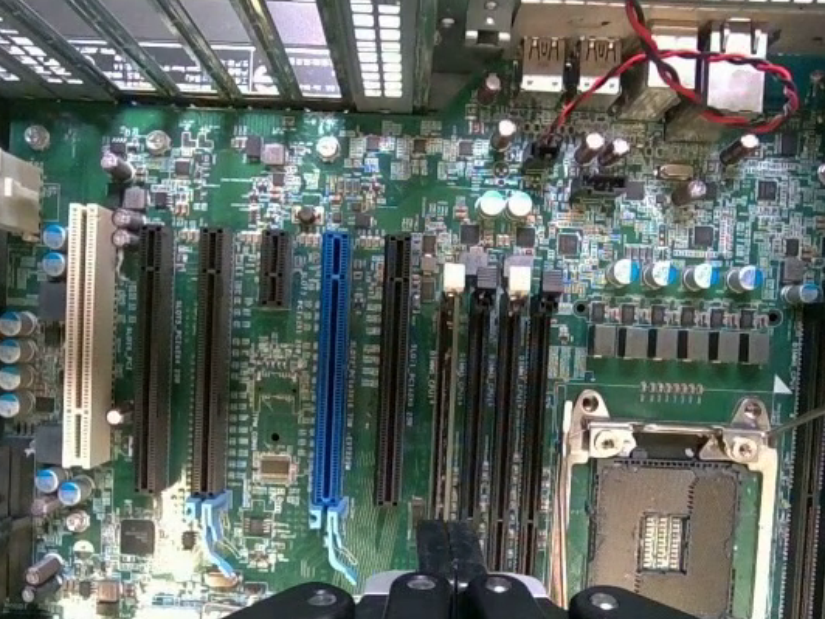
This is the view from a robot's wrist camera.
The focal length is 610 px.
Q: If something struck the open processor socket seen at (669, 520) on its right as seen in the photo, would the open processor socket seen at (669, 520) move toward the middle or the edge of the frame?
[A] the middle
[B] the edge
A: A
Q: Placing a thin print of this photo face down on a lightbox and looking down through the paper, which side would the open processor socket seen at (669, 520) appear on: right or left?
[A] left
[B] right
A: A
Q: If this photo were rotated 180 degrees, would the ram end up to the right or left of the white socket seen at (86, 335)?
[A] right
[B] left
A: B
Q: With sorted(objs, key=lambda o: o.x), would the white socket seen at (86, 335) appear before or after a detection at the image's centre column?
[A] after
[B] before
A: B
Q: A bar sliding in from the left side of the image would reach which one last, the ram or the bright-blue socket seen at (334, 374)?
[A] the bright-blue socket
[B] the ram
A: B
